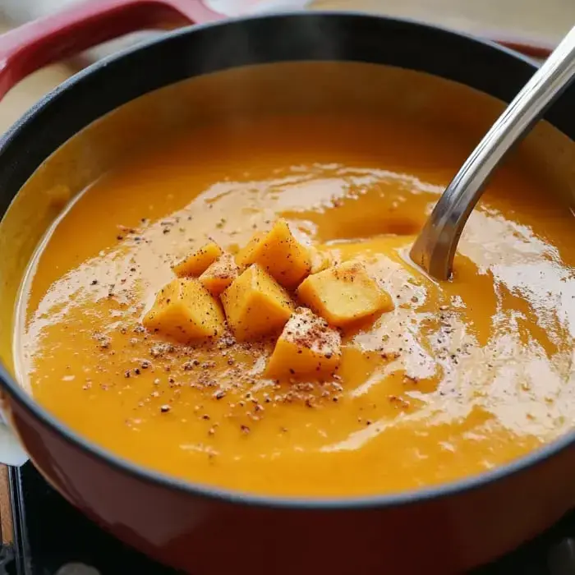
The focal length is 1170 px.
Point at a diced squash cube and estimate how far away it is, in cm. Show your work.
Position in the image: (343, 294)
Endpoints: (297, 289), (390, 299)
Size in the image = sqrt((390 - 297)**2 + (299 - 289)**2) = 94 px
Physical size ~ 3.2 cm
Depth = focal length * physical size / size in the image = 1170 * 3.2 / 94 = 39.8 cm
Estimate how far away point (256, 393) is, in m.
0.383
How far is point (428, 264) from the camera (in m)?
0.426
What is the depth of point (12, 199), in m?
0.422
